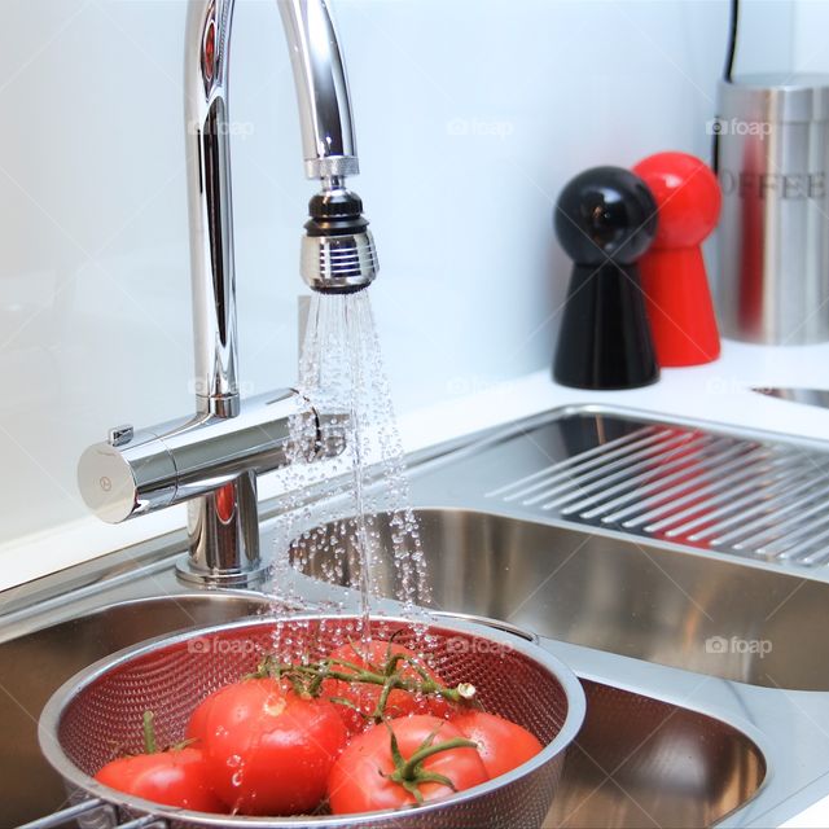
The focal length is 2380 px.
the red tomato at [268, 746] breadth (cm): 6
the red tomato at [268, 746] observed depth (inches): 39
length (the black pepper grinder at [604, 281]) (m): 0.14
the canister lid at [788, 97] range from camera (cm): 155
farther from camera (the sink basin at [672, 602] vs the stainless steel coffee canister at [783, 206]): stainless steel coffee canister
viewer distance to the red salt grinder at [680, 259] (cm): 153
